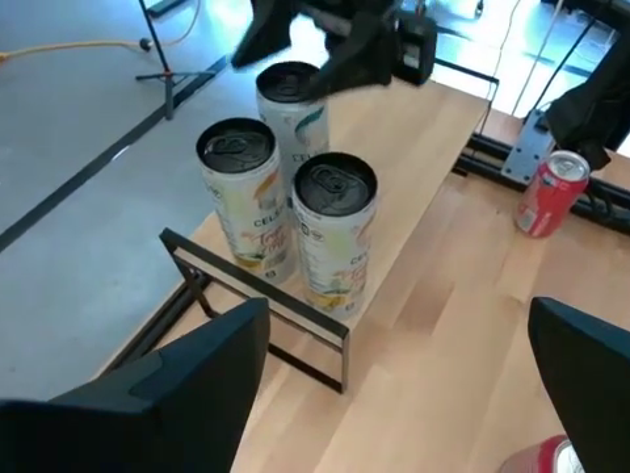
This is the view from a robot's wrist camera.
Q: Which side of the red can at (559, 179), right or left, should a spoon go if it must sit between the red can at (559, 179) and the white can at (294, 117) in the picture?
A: Left.
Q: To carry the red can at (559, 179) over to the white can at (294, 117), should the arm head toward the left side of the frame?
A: Yes.
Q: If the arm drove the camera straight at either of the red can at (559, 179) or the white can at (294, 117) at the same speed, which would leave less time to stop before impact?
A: The white can.
